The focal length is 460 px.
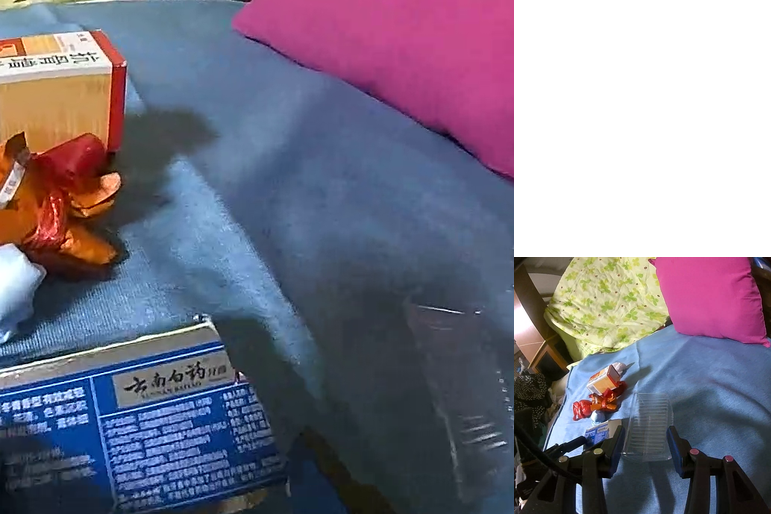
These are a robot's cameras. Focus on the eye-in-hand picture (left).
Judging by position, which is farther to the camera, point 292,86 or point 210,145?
point 292,86

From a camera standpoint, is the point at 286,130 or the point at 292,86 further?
the point at 292,86

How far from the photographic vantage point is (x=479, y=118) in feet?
1.26

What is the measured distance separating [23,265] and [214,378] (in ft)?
0.24

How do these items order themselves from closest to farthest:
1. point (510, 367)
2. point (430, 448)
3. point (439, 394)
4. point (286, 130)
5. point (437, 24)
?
point (430, 448) → point (439, 394) → point (510, 367) → point (286, 130) → point (437, 24)

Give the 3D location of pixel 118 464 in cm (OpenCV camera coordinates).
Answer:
(-3.4, 5.3, 10.3)

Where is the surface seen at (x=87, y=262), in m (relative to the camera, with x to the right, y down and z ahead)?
(-0.068, 0.001, 0.175)

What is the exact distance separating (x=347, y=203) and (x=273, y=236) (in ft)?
0.25

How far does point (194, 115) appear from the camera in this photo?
30.5cm

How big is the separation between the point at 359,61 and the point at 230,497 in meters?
0.42

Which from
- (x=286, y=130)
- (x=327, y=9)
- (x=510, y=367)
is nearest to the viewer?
(x=510, y=367)

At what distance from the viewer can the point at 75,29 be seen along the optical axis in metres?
0.40

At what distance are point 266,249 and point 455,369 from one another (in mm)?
112

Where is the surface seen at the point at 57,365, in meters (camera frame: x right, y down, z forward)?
(-0.056, 0.031, 0.119)

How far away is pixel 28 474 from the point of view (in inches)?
3.78

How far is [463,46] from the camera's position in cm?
35.3

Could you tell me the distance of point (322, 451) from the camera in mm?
103

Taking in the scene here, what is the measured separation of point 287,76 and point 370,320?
0.27 metres

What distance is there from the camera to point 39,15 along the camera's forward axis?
1.475 feet

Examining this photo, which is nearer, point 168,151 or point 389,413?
point 389,413

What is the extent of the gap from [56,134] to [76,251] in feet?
0.18

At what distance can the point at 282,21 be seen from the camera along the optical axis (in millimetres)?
448

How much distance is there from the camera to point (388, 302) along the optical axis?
22.6 centimetres
